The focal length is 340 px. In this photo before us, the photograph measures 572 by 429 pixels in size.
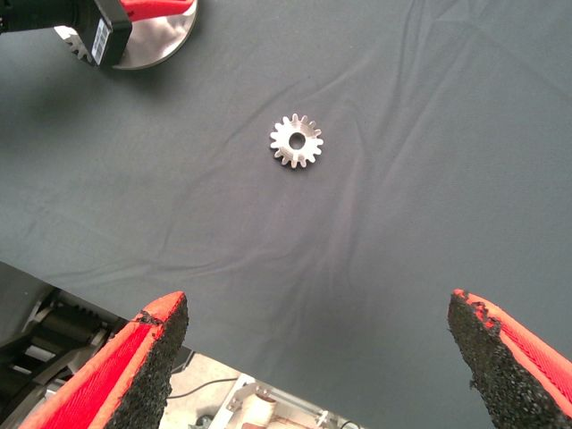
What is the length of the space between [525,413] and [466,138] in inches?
14.02

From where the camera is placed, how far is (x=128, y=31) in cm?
24.4

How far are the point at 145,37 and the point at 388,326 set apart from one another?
0.391 metres

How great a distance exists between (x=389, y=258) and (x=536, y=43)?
284 millimetres

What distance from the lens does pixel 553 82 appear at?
377 millimetres

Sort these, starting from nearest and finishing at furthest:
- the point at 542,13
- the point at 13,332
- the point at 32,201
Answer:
the point at 32,201 < the point at 542,13 < the point at 13,332

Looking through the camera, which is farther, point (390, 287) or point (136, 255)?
point (390, 287)

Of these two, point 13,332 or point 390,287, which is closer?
point 390,287

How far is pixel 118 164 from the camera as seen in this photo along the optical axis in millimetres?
333

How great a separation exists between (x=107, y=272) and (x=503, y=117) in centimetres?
45.3

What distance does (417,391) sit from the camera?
0.403 metres

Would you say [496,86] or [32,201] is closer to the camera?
[32,201]

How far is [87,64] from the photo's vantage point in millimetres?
319

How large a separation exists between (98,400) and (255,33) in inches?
13.42

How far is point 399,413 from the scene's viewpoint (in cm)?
40.4

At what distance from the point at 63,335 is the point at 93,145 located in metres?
0.658

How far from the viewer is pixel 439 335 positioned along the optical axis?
397 mm

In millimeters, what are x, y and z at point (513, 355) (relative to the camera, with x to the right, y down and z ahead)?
(48, 31, 73)

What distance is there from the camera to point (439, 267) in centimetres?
38.7

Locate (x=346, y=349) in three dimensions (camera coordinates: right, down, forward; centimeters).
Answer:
(6.2, 15.7, 38.6)

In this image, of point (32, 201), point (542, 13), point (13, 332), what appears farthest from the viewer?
point (13, 332)

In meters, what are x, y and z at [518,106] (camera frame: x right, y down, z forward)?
(0.252, -0.115, 0.376)

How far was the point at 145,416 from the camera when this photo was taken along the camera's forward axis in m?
0.074
